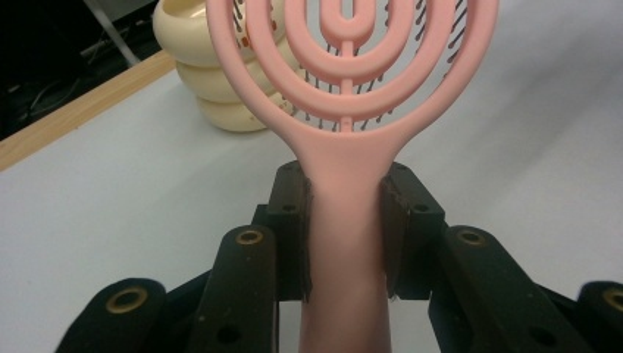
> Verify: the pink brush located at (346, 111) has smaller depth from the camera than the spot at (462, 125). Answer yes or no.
Yes.
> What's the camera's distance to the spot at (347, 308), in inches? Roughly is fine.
About 3 in from the camera.
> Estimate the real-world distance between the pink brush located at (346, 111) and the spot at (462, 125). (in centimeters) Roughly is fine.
roughly 19 cm
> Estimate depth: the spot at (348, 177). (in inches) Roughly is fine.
I'd say 3 in.
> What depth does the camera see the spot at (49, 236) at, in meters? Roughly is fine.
Close to 0.25 m.
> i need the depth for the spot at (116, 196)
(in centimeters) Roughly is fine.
It's roughly 26 cm from the lens.
